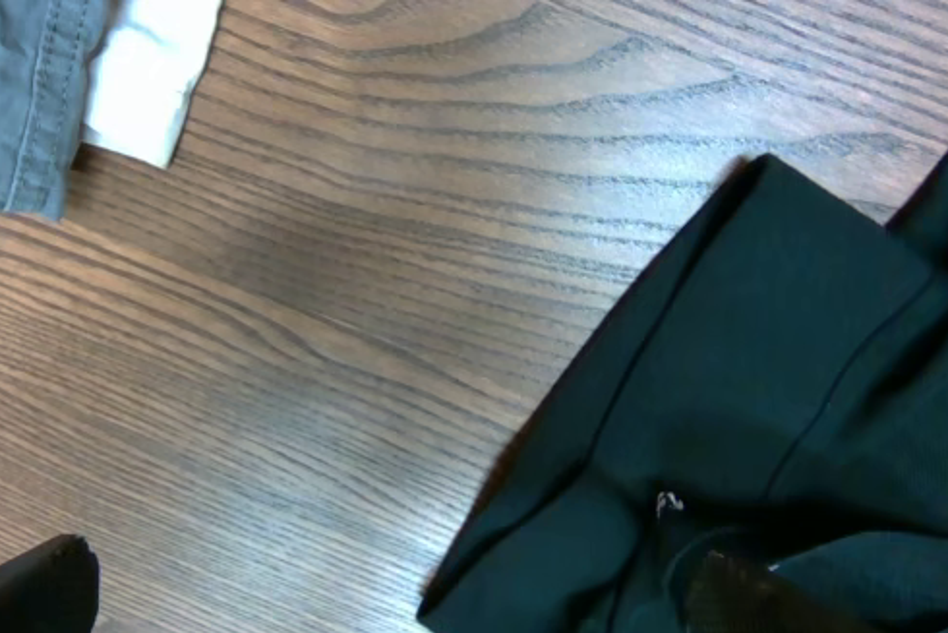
[INFO] the cloth at (780, 390) offset from the jaw tips along pointing direction: 0.108 meters
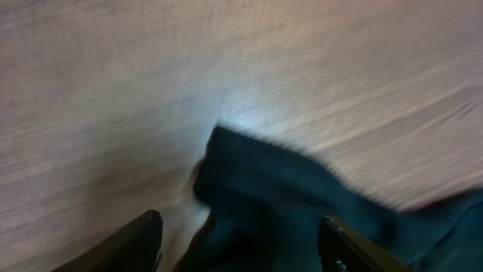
[INFO] the dark fabric at (269, 191) offset from the jaw tips along pointing direction: 0.052 meters
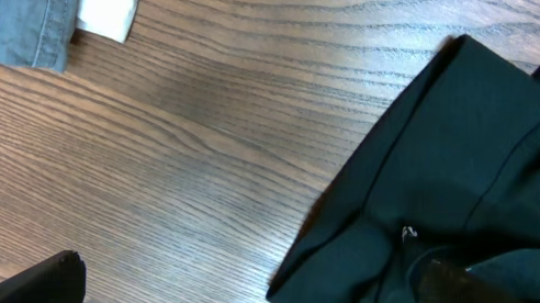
[INFO] the cloth at (472, 168) offset from the jaw tips along pointing direction: 0.108 meters
